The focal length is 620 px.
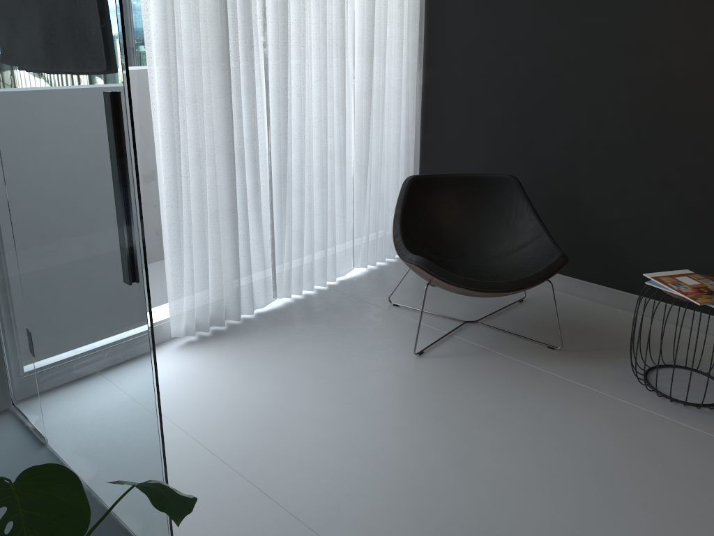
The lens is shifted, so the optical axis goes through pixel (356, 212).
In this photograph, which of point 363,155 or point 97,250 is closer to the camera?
point 97,250

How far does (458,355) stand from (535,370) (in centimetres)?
34

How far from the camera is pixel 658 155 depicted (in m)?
2.98

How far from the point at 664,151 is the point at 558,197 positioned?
1.96 feet

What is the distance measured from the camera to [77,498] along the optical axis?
3.22 feet

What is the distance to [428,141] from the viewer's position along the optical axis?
390 cm

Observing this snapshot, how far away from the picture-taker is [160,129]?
2.63m

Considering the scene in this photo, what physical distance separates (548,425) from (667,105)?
1621mm

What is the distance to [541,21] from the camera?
3241 mm

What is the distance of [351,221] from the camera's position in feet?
11.8

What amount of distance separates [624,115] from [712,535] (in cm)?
192

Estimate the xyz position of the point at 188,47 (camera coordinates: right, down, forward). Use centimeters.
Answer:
(-72, -70, 263)

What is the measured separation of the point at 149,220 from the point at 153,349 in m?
1.43

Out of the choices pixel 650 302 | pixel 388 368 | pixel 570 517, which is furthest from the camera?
pixel 650 302

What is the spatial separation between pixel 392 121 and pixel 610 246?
1411mm

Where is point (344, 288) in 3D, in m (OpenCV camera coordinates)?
(-0.07, 0.43, 3.51)

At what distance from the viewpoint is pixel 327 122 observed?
10.6 ft

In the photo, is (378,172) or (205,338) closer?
(205,338)

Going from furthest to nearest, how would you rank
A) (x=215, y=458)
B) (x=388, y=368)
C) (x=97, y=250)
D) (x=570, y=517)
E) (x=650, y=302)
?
(x=650, y=302)
(x=388, y=368)
(x=215, y=458)
(x=570, y=517)
(x=97, y=250)

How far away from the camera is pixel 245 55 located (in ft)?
9.27

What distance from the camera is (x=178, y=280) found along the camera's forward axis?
2790 mm

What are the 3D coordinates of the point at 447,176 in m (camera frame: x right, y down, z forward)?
(0.48, -0.19, 3.25)
